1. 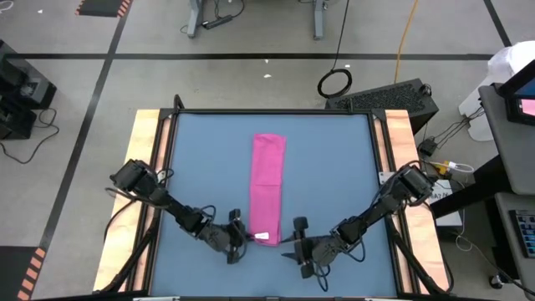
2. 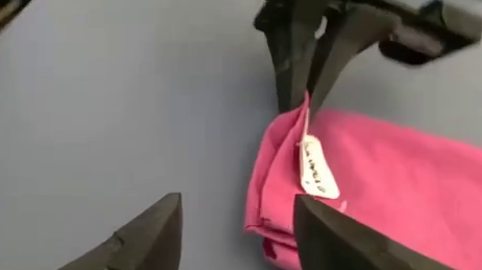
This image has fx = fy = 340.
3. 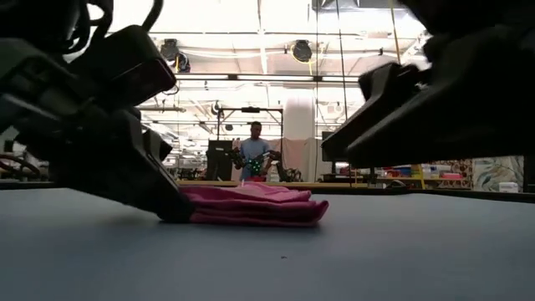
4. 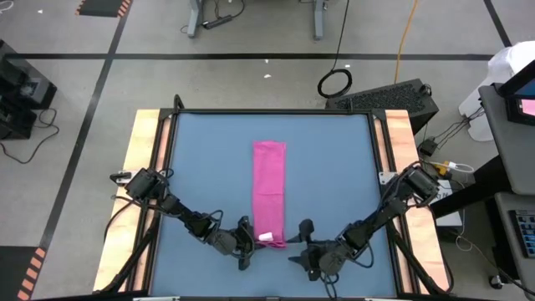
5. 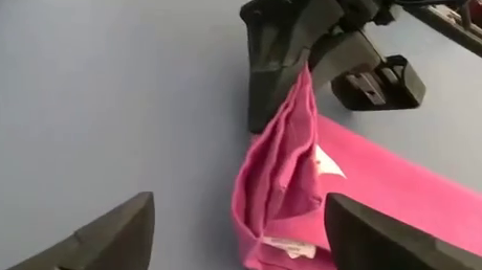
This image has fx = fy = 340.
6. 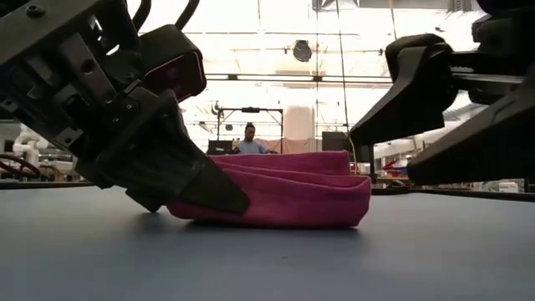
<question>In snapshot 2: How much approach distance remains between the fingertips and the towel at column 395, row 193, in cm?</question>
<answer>Approx. 7.0 centimetres.</answer>
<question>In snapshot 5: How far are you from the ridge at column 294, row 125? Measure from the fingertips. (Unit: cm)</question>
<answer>Approx. 7.5 centimetres.</answer>
